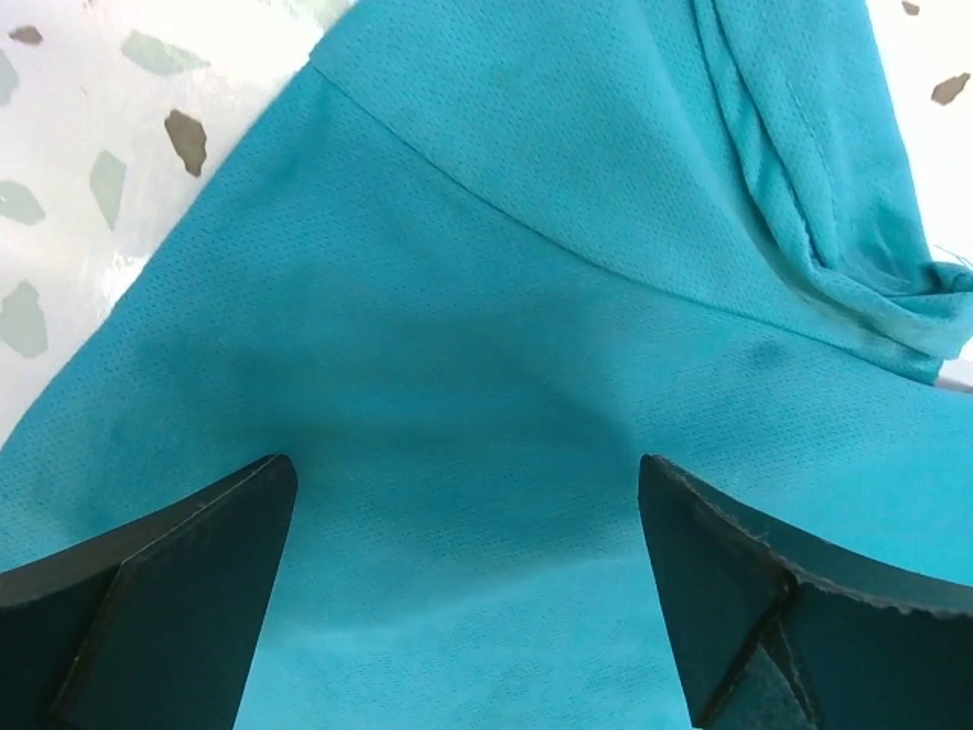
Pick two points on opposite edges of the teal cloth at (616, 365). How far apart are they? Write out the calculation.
Actual span ≈ 21.4 cm
Opposite edges: (69, 365), (938, 365)
Span in pixels = 938 - 69 = 869 px
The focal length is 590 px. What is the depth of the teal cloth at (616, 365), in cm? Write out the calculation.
Depth = focal length · actual span / span in pixels = 590 · 21.4 / 869 = 14.5 cm
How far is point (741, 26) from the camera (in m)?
0.124
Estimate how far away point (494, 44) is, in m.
0.120
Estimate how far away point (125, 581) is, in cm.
7.9
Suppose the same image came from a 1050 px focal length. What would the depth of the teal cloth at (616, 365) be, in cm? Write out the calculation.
Depth = focal length · actual span / span in pixels = 1050 · 21.4 / 869 = 25.9 cm
